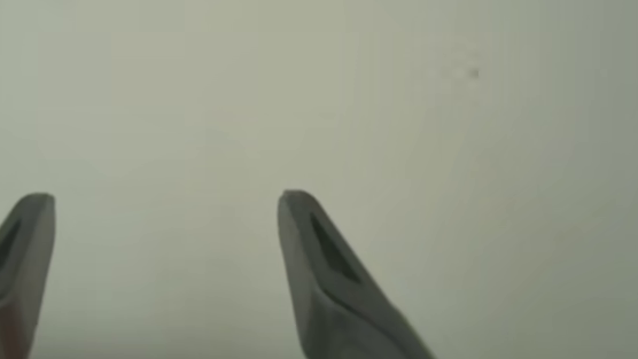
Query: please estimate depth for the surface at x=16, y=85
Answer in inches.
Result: Roughly 12.6in
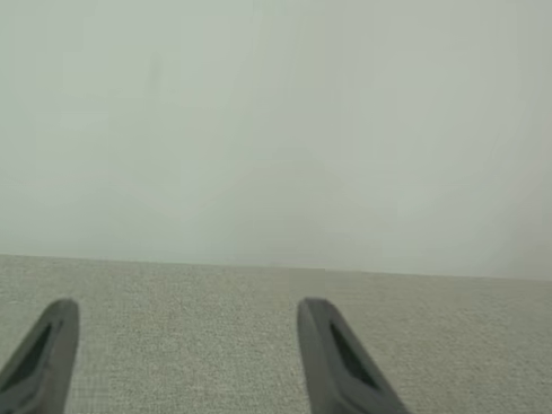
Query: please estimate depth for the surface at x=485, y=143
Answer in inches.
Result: Roughly 23.9in
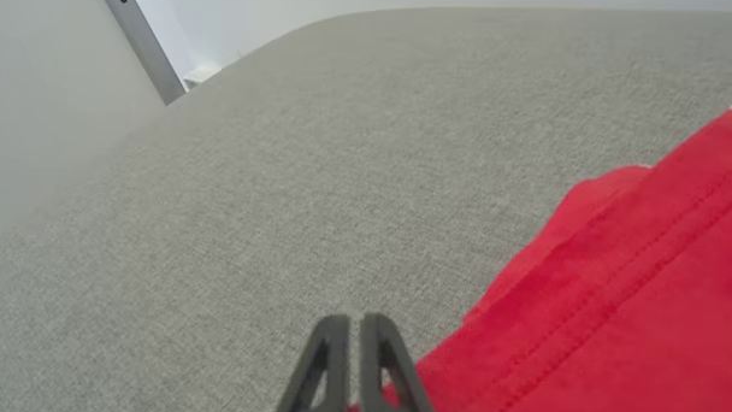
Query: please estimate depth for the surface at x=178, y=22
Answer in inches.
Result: Roughly 35.3in
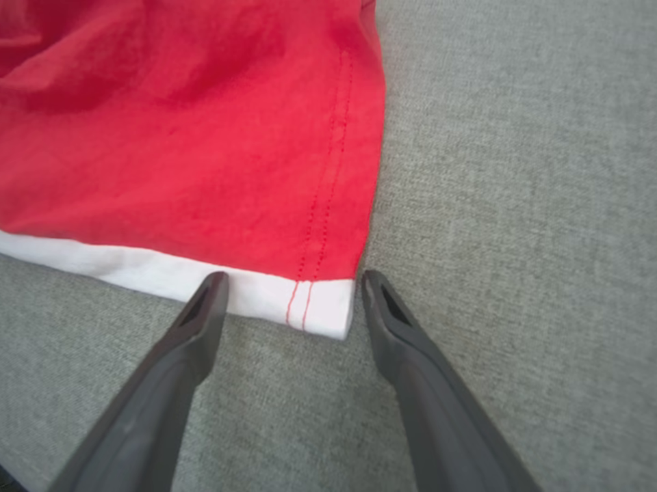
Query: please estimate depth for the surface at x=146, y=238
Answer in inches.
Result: Roughly 4.2in
